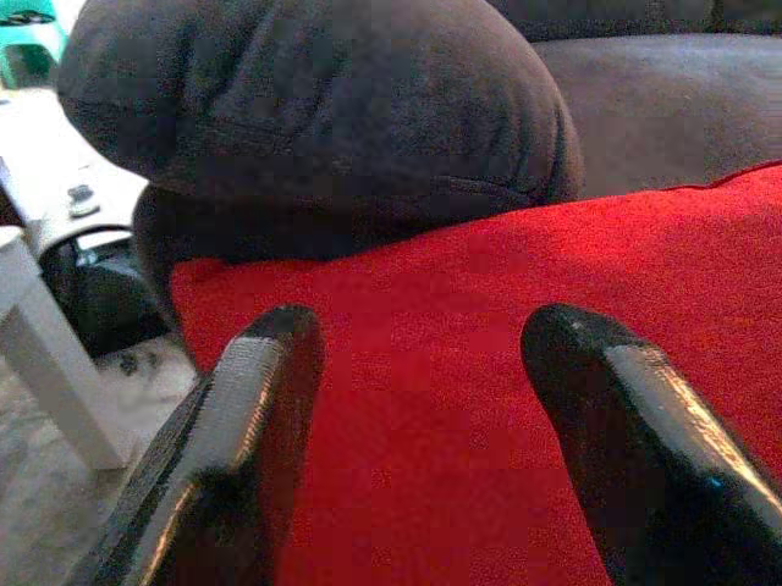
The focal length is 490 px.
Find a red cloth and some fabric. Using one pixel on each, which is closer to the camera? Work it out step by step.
Red cloth: at (435, 479), depth ≈ 17.5 cm
Fabric: at (259, 100), depth ≈ 19.6 cm
Compare the depths: 17.5 < 19.6
Answer: red cloth
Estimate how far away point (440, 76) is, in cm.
20.6
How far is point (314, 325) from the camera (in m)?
0.103
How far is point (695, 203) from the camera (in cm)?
23.7
